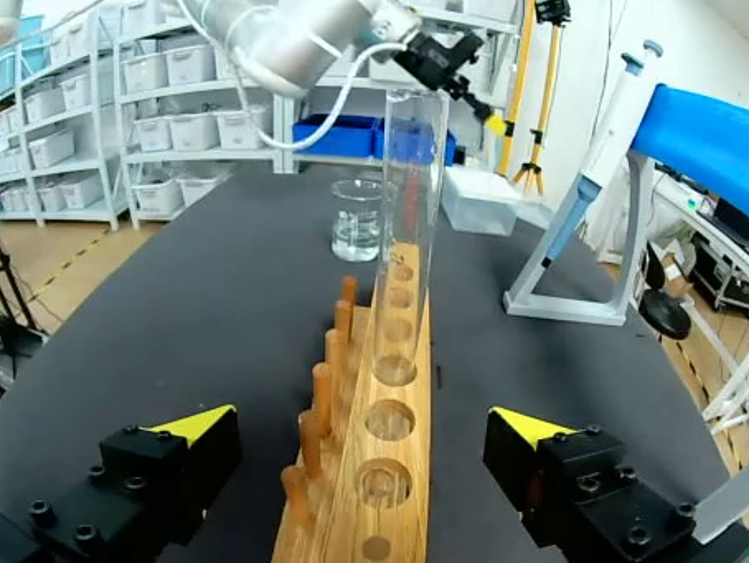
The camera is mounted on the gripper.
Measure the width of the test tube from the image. about 0.7 in
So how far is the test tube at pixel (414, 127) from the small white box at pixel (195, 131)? about 81.5 in
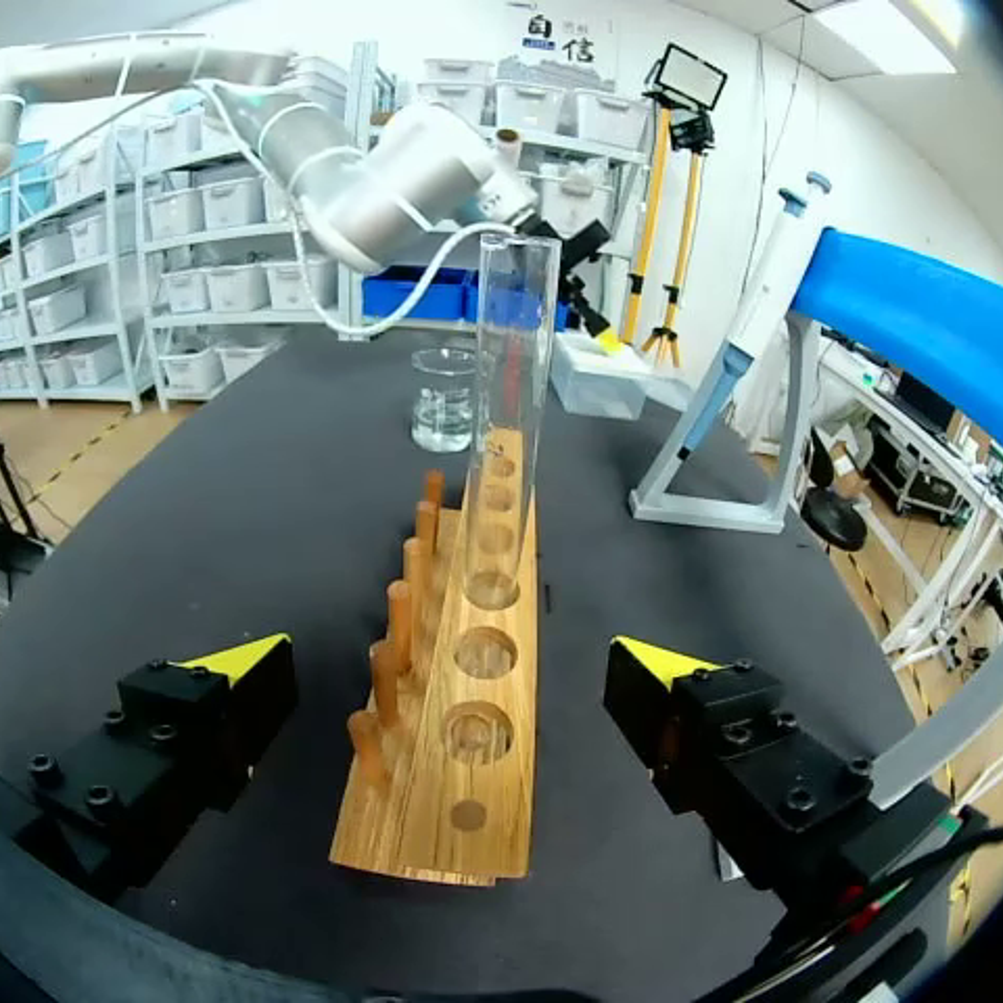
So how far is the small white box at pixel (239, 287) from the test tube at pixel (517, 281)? about 81.5 in
